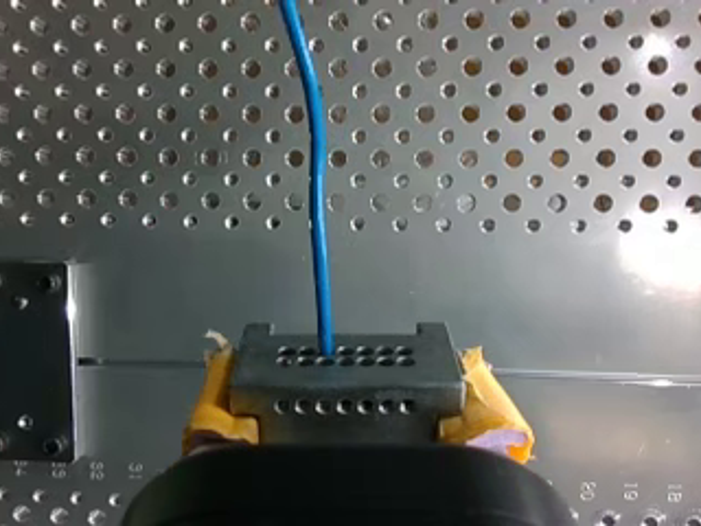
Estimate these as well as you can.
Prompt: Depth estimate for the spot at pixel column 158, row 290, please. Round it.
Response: 12in

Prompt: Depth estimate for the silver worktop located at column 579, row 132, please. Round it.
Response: 12in

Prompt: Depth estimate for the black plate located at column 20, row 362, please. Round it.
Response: 13in

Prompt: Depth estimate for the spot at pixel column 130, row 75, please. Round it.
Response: 12in

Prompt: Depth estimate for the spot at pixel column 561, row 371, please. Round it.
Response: 12in

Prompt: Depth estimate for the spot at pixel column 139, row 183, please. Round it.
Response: 12in

